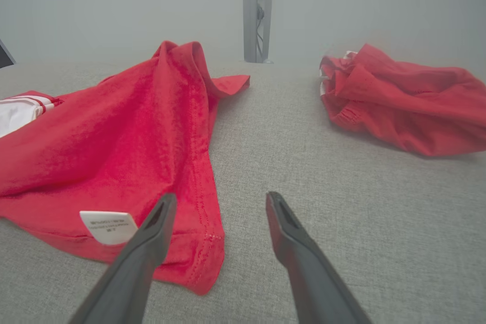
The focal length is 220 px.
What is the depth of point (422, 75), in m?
0.179
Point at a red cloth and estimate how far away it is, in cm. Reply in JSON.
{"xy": [425, 107], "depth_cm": 17.0}
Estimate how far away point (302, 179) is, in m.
0.187
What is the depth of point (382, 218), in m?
0.161
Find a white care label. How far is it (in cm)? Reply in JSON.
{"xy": [111, 225], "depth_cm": 12.1}
